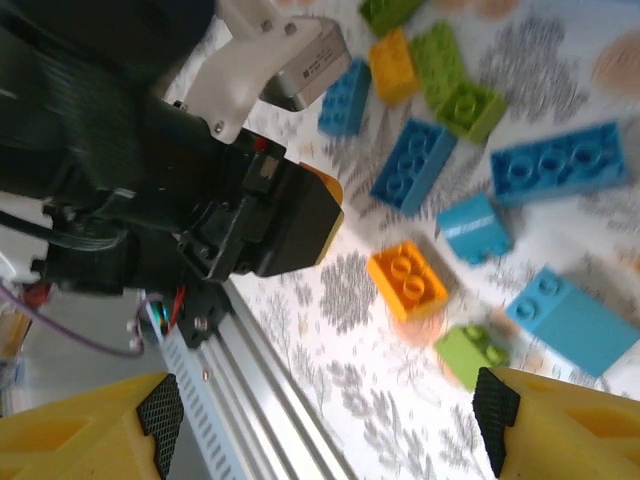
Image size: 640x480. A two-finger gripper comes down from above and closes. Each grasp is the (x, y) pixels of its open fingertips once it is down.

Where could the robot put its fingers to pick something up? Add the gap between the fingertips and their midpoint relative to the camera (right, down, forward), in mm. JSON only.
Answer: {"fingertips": [[434, 250], [531, 212]], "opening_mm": 63, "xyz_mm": [98, -4, 245]}

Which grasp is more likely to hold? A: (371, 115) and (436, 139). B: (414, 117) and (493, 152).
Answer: B

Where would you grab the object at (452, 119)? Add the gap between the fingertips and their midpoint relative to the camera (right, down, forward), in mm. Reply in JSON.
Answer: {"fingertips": [[395, 136], [466, 168]], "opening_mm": 65, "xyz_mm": [76, -64, 281]}

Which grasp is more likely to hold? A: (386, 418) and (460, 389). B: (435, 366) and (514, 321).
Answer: B

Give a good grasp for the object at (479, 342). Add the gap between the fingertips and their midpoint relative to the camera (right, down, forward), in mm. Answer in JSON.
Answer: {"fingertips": [[449, 376], [508, 325]], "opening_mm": 47, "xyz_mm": [92, 67, 231]}

